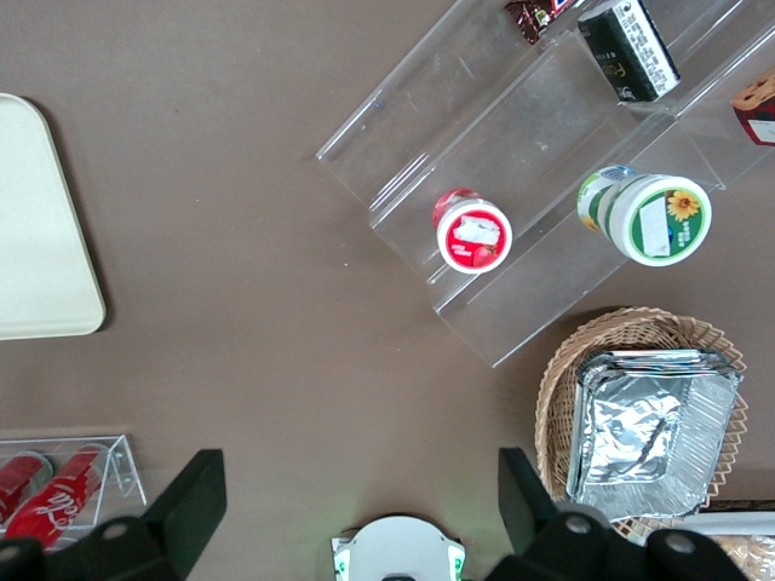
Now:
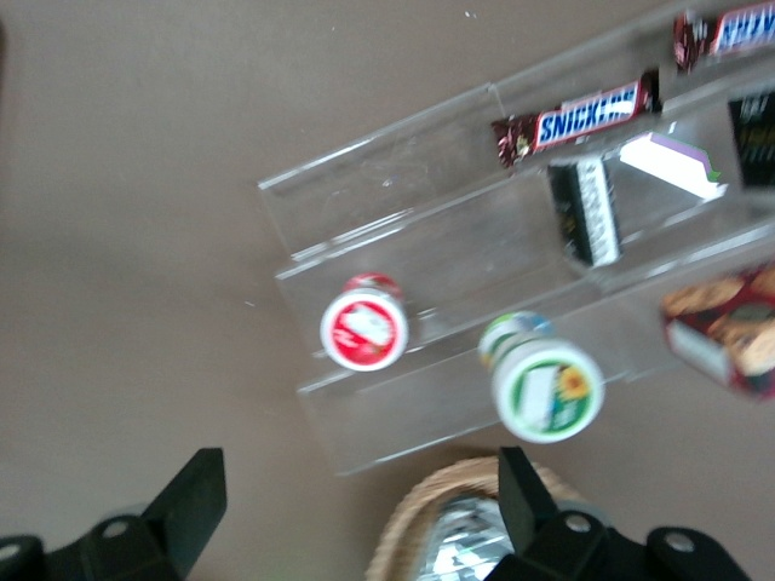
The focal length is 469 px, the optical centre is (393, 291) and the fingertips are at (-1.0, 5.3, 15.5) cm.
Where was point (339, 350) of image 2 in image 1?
[460, 262]
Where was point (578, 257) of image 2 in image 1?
[635, 98]
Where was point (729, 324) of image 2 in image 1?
out of view
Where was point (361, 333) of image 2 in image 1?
[475, 240]
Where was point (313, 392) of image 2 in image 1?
[445, 308]
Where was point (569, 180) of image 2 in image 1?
[609, 27]
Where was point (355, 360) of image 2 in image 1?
[477, 265]
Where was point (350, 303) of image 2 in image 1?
[455, 218]
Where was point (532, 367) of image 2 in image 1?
[642, 205]
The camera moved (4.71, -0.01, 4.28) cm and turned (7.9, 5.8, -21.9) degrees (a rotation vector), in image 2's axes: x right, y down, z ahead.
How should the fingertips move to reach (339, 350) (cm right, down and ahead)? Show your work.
Same point in image 1: (460, 262)
Lens distortion: small
Without the rotation = (460, 262) rotated by (-7.9, -5.8, 21.9) degrees = (407, 343)
Disparity in x = 407 - 339 = 68 px
Pixels from centre = 407 - 393 = 14 px
Depth = (focal length × move right - pixels from centre × move ahead) / disparity = (469 × 4.71 - 14 × 4.28) / 68 = (2208.99 - 59.92) / 68 = 2149.07 / 68 = 31.6 cm
Right of the camera = (x - centre x) × depth / focal length = (339 - 393) × 31.6 / 469 = -3.6 cm
Down from the camera = (y - centre y) × depth / focal length = (350 - 291) × 31.6 / 469 = 4.0 cm
Offset = (right, down, depth) - fingertips = (-3.6, 4.0, 31.6) - (-1.0, 5.3, 15.5) = (-2.6, -1.3, 16.1) cm
Would the fingertips close on that exact spot? no
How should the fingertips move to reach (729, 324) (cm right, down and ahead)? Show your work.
Same point in image 1: out of view, so can't triangulate
Estimated depth ≈ 26.1 cm
Right of the camera ≈ 19.0 cm
Down from the camera ≈ 1.9 cm
Offset = (right, down, depth) - fingertips = (19.0, 1.9, 26.1) - (-1.0, 5.3, 15.5) = (20.0, -3.4, 10.6) cm
Would the fingertips close on that exact spot? no
